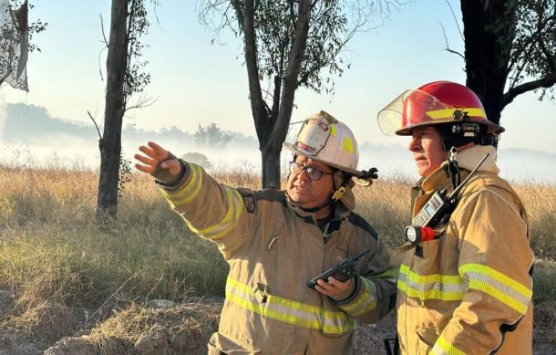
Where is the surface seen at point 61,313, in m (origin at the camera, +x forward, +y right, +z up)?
(4.43, -1.80, -1.13)

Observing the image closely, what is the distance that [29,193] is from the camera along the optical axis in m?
10.1

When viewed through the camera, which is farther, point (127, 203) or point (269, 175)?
point (127, 203)

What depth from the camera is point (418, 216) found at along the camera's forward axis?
201 centimetres

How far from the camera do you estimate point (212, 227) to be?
2.41 meters

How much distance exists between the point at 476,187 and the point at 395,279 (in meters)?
0.88

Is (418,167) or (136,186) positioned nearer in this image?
(418,167)

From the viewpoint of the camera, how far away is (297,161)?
2.70m

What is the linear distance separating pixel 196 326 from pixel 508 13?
13.9 feet

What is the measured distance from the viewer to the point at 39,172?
524 inches

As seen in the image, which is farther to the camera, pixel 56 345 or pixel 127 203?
pixel 127 203

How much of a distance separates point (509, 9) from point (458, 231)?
14.1ft

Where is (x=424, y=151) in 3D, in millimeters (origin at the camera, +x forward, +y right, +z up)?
(2141, 587, 106)

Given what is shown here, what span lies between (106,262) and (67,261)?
15.8 inches

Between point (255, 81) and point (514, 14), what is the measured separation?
3193 mm

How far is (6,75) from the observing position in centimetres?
967

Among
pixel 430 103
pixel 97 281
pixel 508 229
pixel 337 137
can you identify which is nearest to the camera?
pixel 508 229

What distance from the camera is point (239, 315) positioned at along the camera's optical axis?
242 cm

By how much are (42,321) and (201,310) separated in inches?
50.3

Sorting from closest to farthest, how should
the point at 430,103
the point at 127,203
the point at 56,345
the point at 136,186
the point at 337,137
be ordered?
the point at 430,103 → the point at 337,137 → the point at 56,345 → the point at 127,203 → the point at 136,186

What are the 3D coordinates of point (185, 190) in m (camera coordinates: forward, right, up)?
(2.30, -0.40, -0.06)

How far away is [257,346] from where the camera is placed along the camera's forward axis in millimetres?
2312

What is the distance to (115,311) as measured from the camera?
4.38 m
